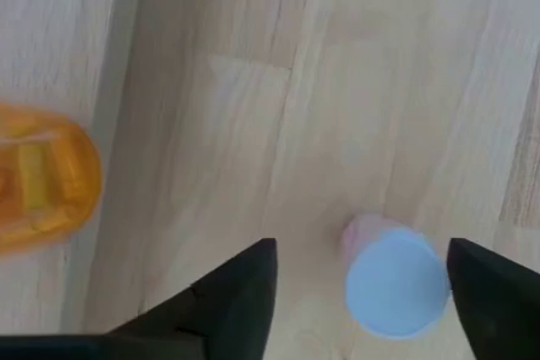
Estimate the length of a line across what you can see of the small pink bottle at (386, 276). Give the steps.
Real size ≈ 2.5 cm
Edges: (347, 280), (446, 270)
Apparent size = √((446 - 347)² + (280 - 270)²) = 100 px
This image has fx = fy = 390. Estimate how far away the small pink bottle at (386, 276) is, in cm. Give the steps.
Depth = focal length · real size / apparent size = 390 · 2.5 / 100 = 9.8 cm
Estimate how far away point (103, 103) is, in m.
0.114
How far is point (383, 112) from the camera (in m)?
0.155
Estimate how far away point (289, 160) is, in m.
0.156
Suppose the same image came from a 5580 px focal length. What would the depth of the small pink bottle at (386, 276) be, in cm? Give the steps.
Depth = focal length · real size / apparent size = 5580 · 2.5 / 100 = 139.5 cm
